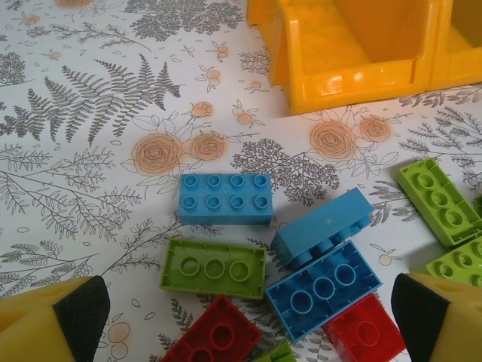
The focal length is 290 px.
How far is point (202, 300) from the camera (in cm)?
18.7
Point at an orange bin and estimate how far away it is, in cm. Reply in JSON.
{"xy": [340, 52], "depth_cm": 29.9}
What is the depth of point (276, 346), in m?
0.161
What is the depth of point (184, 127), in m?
0.251
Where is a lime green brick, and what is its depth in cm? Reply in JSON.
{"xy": [198, 267], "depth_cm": 18.5}
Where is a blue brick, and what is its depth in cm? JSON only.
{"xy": [221, 199], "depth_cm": 19.9}
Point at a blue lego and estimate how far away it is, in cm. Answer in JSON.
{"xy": [303, 240], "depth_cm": 17.6}
